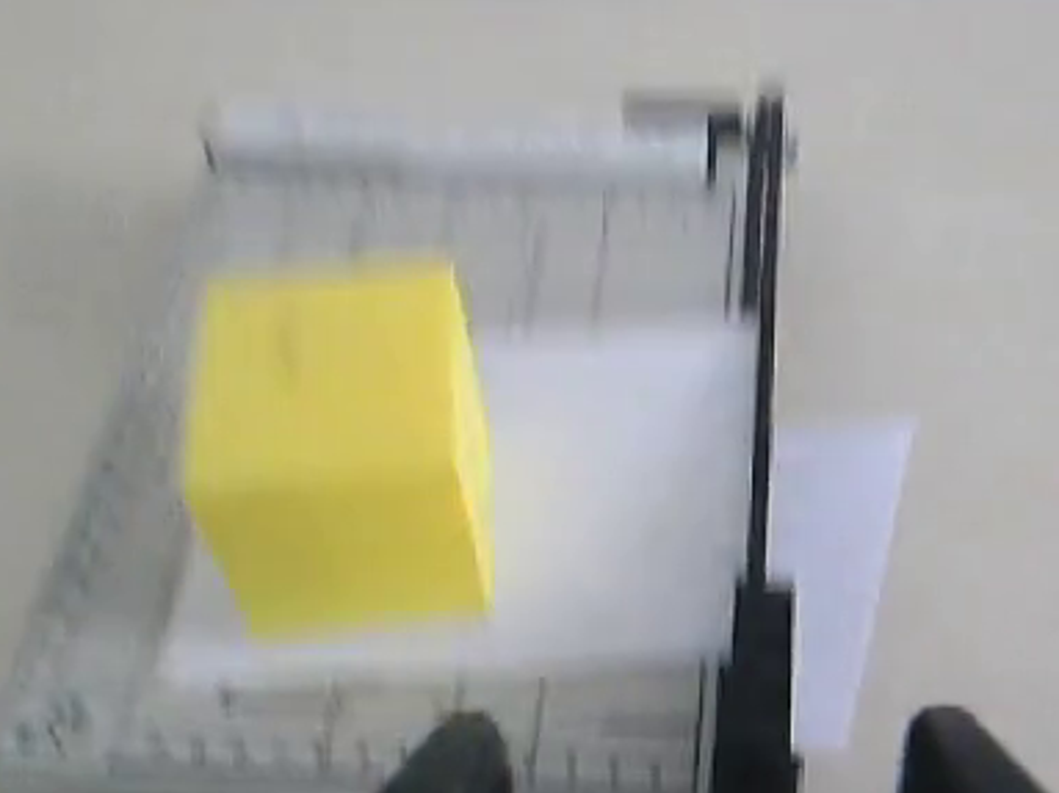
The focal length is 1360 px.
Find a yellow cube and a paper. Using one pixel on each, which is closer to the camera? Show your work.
Yellow cube: at (338, 437), depth: about 30.3 cm
Paper: at (836, 473), depth: about 41.5 cm
Compare the depths: 30.3 < 41.5
Closer to the camera: yellow cube
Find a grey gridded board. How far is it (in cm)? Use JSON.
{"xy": [565, 230], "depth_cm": 42.5}
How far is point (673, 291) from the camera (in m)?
0.410
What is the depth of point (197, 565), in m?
0.357
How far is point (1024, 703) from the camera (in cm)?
37.0
